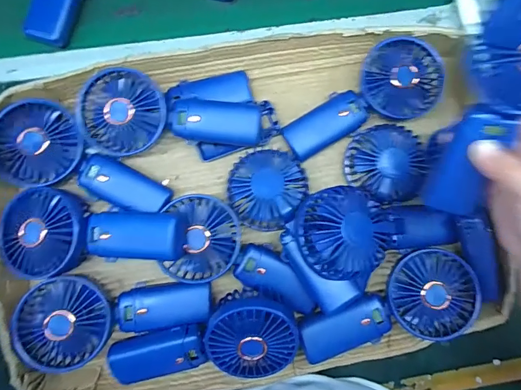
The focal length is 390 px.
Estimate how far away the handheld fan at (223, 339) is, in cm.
37.1
